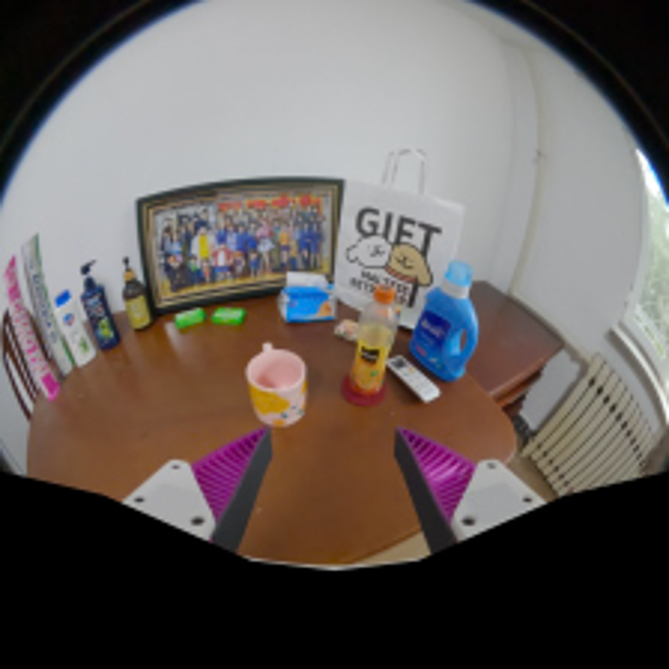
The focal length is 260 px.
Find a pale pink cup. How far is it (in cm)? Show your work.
Position in the image: (276, 377)
Edge pixels: (276, 350), (276, 425)
Span in the image = 425 - 350 = 75 px
True span ≈ 12.7 cm
Distance = focal length · true span / span in the image = 260 · 12.7 / 75 = 44.0 cm
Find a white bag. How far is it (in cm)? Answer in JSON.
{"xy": [404, 240], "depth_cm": 58.6}
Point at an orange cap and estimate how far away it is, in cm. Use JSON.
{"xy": [383, 294], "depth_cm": 37.3}
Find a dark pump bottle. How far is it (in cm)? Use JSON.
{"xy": [135, 300], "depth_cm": 52.4}
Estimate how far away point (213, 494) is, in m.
0.08
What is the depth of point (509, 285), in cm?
125.1
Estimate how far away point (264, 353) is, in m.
0.43
